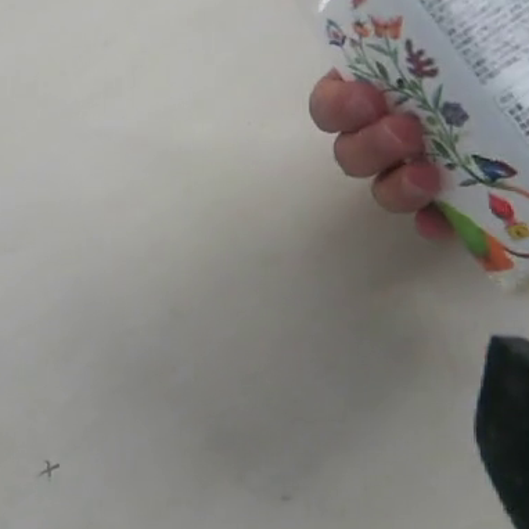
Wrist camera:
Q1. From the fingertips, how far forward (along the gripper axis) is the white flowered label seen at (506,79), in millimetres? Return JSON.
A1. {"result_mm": 94}

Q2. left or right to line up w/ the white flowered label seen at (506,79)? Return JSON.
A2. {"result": "right"}

